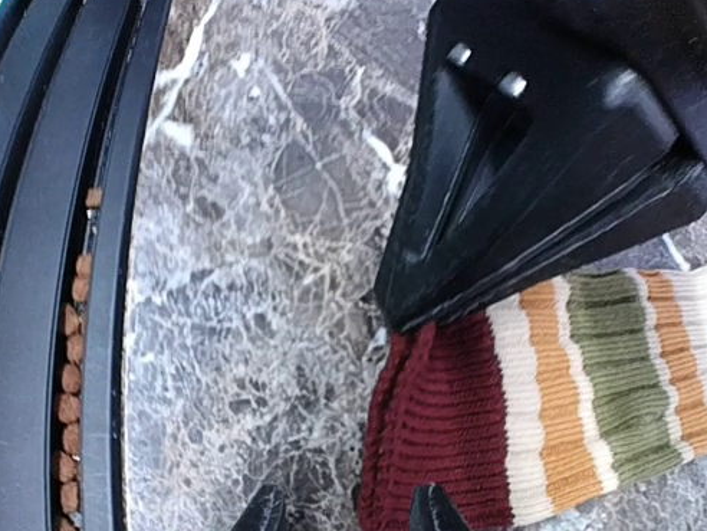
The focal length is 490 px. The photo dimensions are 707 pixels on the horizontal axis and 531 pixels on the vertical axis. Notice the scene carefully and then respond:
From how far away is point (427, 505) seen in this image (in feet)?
0.274

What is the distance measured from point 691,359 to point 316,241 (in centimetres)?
13.9

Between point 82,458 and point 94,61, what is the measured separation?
14.1 centimetres

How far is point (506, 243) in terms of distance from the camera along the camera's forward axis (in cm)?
9.3

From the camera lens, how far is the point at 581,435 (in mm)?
127

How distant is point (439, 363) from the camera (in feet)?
0.404

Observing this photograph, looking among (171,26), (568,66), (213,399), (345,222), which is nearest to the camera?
(568,66)

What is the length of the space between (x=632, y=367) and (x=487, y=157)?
0.088 metres

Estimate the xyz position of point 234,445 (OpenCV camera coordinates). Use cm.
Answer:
(-2.9, 4.5, 11.5)

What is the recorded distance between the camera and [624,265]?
0.168 m

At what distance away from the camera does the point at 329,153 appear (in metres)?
0.161

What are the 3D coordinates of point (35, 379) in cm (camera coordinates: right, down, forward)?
(-8.4, 3.0, 10.9)

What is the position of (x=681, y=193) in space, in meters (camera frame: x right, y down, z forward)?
(0.065, -0.014, 0.082)

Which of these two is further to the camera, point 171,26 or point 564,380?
point 171,26

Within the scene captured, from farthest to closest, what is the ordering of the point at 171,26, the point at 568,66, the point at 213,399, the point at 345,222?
the point at 171,26 > the point at 345,222 > the point at 213,399 > the point at 568,66

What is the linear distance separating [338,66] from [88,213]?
0.107 m

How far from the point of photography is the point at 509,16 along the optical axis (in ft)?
0.281

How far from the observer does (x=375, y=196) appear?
15.7cm

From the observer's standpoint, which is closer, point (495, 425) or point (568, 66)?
point (568, 66)

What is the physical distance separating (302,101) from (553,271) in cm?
11.0

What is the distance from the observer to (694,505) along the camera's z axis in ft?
0.425

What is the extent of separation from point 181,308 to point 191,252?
17 millimetres

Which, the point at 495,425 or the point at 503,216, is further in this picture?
the point at 495,425
